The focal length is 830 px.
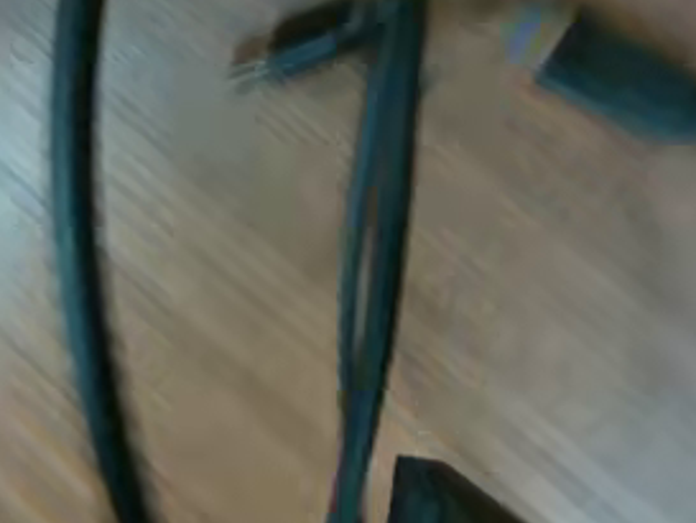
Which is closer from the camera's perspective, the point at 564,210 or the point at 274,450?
the point at 564,210

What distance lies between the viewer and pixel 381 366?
0.651ft

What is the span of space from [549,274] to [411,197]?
31 millimetres

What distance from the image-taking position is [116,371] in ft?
0.718

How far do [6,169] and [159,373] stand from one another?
0.222ft

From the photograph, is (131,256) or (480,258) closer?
(480,258)

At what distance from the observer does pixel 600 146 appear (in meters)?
0.170

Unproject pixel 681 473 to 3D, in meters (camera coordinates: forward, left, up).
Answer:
(0.190, -0.066, -0.042)

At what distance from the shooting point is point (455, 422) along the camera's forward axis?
199mm

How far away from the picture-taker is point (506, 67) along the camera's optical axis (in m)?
0.169

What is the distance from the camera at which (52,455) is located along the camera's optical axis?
23.7 centimetres

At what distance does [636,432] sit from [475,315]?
39 mm

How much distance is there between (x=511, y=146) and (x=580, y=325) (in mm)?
40

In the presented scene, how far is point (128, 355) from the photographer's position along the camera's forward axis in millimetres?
216

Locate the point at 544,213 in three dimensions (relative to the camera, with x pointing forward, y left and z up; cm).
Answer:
(17.7, -3.8, 1.0)

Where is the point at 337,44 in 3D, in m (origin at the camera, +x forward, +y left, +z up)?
(0.174, 0.002, 0.045)

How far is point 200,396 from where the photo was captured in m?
0.215

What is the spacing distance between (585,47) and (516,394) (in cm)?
7.5

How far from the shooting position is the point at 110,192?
0.657ft

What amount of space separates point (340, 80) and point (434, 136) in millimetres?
23

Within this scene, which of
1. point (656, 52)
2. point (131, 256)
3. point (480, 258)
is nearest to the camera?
point (656, 52)

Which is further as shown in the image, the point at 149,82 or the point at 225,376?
the point at 225,376

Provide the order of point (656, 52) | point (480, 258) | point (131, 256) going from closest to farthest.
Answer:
point (656, 52), point (480, 258), point (131, 256)
